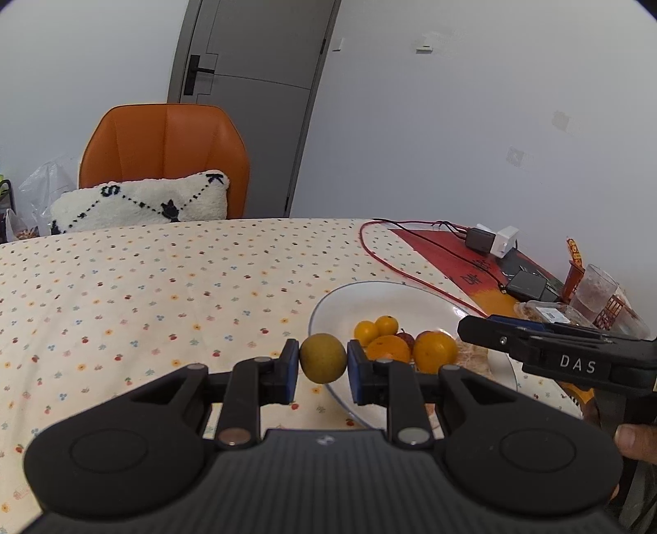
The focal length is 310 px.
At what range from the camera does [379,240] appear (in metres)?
0.54

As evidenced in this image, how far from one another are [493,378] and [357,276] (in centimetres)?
22.4

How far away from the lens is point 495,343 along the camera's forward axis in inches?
6.62

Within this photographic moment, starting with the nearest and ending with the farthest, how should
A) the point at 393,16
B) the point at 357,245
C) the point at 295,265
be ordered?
the point at 295,265, the point at 357,245, the point at 393,16

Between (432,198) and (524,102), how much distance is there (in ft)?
1.68

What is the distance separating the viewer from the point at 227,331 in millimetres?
268

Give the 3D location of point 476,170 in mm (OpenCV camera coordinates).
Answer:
(511, -349, 892)

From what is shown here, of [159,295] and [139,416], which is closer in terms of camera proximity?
[139,416]

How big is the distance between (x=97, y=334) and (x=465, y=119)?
1139mm

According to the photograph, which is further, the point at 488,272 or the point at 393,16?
the point at 393,16

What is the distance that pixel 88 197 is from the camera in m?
0.52

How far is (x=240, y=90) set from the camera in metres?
1.46

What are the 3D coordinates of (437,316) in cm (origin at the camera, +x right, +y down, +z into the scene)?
(12.8, 4.8, 32.8)

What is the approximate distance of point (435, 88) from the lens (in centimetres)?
96.3

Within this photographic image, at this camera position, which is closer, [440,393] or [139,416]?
[139,416]

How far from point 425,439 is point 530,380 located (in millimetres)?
342

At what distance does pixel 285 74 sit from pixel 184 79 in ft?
1.96

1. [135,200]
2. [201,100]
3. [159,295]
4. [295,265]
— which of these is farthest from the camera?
[201,100]

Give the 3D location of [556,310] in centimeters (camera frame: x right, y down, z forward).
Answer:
(35.8, 5.5, 36.9)

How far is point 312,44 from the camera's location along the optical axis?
4.801 ft

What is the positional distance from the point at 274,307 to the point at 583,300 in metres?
0.52

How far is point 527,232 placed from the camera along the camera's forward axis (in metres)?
0.77

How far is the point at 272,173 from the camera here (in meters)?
1.88
